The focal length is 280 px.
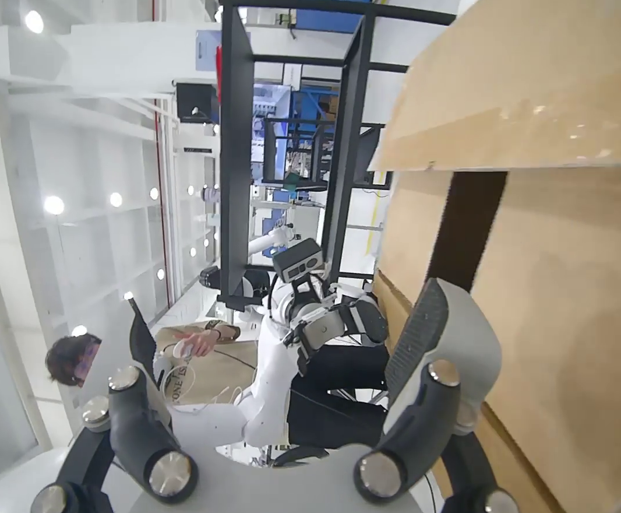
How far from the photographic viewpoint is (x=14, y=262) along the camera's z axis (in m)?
2.662

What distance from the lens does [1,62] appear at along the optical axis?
2.388 m

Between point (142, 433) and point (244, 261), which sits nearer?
point (142, 433)

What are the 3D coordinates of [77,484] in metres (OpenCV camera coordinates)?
(-0.057, 0.056, 0.060)

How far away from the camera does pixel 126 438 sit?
0.199 ft

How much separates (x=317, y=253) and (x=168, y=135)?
17.435 ft

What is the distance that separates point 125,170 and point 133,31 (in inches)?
84.06

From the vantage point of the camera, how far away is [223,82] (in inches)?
27.55

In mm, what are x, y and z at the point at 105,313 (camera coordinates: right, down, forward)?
(-3156, 898, 4066)

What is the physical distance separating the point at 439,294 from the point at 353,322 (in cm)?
28.9

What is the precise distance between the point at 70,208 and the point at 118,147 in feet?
4.147

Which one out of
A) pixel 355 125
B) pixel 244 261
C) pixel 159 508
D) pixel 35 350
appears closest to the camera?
pixel 159 508

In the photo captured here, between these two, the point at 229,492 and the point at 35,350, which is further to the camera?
the point at 35,350

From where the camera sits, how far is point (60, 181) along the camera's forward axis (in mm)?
3387

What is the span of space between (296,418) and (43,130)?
4416mm

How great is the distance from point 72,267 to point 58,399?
5.484 feet

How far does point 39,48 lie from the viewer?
267.6cm

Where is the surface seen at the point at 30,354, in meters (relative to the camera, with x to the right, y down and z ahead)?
(-3.186, 1.113, 2.844)

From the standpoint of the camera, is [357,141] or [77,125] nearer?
[357,141]

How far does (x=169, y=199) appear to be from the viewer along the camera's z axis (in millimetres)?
4968

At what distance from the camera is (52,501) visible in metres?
0.053

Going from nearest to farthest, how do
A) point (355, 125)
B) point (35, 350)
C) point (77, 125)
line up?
1. point (355, 125)
2. point (35, 350)
3. point (77, 125)

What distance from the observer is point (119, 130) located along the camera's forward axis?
411.2 cm
